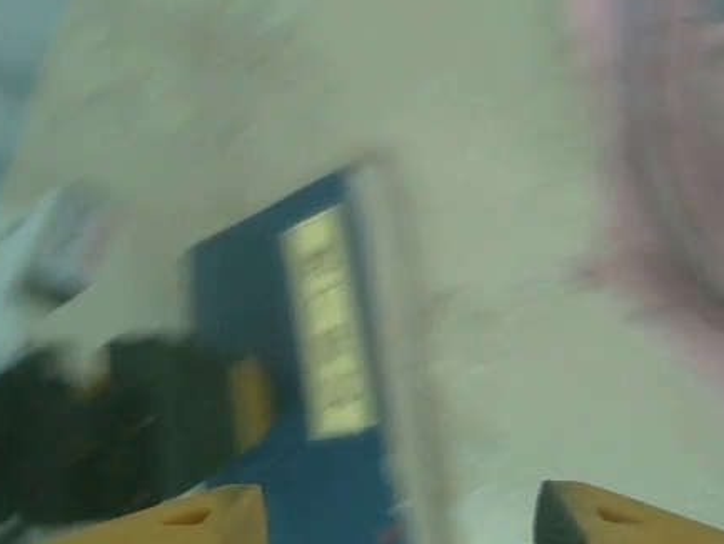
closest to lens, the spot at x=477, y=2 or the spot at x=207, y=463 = spot at x=207, y=463
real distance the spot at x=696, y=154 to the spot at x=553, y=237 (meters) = 0.057
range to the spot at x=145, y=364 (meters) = 0.241
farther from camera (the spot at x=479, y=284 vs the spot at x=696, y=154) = spot at x=479, y=284
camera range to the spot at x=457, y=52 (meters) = 0.282
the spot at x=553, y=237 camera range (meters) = 0.244
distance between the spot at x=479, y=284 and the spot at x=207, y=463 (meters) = 0.123
